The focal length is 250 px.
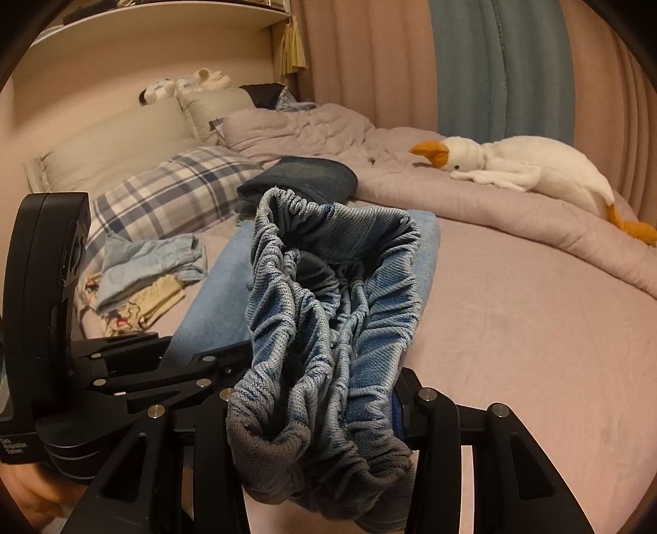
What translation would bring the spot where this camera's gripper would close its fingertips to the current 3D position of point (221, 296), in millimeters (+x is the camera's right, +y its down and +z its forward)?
(-68, -26, 25)

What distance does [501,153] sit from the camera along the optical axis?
565 millimetres

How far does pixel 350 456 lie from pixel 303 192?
0.419 metres

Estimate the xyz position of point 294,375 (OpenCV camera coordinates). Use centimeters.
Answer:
(-1.2, 3.4, 8.8)

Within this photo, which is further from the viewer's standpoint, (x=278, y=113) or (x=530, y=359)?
(x=278, y=113)

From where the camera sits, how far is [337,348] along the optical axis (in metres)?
0.093

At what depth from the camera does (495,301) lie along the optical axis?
0.989 ft

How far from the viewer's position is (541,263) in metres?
0.353

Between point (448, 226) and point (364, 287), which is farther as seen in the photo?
point (448, 226)

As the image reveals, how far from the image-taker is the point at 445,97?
2.902 feet

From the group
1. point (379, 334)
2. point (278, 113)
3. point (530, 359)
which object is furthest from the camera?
point (278, 113)

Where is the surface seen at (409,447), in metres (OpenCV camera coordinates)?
(0.027, 0.054, 0.067)

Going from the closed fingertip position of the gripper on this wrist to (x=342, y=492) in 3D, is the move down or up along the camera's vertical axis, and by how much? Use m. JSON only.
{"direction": "down", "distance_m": 0.038}

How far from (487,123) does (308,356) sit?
1.332 metres

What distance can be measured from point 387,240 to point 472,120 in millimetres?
1236

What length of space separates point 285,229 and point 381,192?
469 millimetres

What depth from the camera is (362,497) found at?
2.53 inches

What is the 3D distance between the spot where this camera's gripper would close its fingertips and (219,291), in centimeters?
8.1

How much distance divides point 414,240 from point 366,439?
3.28 inches

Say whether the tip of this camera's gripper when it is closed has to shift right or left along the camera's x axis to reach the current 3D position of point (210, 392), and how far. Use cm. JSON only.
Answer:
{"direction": "left", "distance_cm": 4.3}

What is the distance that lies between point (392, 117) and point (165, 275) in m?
1.211

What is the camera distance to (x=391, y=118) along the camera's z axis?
1.067 metres

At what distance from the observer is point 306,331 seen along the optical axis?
92 mm

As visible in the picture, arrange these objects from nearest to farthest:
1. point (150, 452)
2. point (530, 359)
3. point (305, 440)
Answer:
point (150, 452), point (305, 440), point (530, 359)

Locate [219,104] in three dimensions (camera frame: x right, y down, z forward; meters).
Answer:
(-0.416, -0.681, 0.768)

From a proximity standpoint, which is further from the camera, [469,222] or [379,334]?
[469,222]

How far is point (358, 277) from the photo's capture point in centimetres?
11.7
